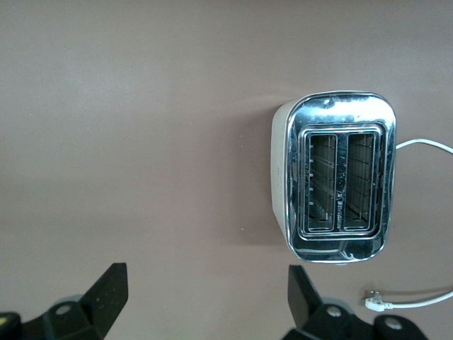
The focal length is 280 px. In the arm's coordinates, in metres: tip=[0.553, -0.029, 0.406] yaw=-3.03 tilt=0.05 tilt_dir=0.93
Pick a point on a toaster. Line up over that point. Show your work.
Toaster: at (333, 144)
Going straight down, the gripper lands at: (228, 169)
Error right in the picture: about 0.154 m
Error up in the picture: about 0.059 m
Picture right, in the arm's axes = (cos(yaw), sin(yaw)) = (cos(-3.03), sin(-3.03)) = (-0.994, -0.111)
Picture up, in the arm's axes = (-sin(yaw), cos(yaw)) = (0.111, -0.994)
Move = error right * picture right + error up * picture up = 0.154 * (-0.994, -0.111) + 0.059 * (0.111, -0.994) = (-0.147, -0.076) m
Target = tip + move = (0.553, -0.029) + (-0.147, -0.076) = (0.406, -0.105) m
Distance to move = sqrt((-0.147)^2 + (-0.076)^2) = 0.165 m
Already lined up (within 0.02 m)? 0.165 >= 0.02, so no
